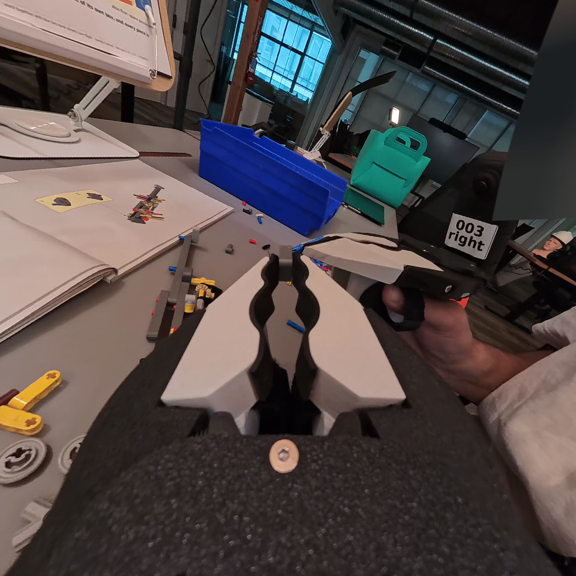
(1) Depth of the point at column 516, row 48 minus depth of the point at column 194, row 386?
Solution: About 329.2 cm.
(2) please estimate depth for the point at column 331, row 401
Solution: About 6.8 cm.
(3) How far from the camera would you say the point at column 203, row 289 is?
Solution: About 24.7 cm.
(4) Looking at this photo, what's the depth of the point at column 569, row 560?
Solution: About 13.9 cm.
(5) What's the distance from my viewpoint to the point at column 409, row 436?
Solution: About 5.7 cm.
(6) At what distance from the camera does the point at column 335, row 360 appear?
Solution: About 7.5 cm.
(7) Measure the straight-line distance from the point at column 516, row 48 to the point at column 569, row 560.
Solution: About 562.2 cm.
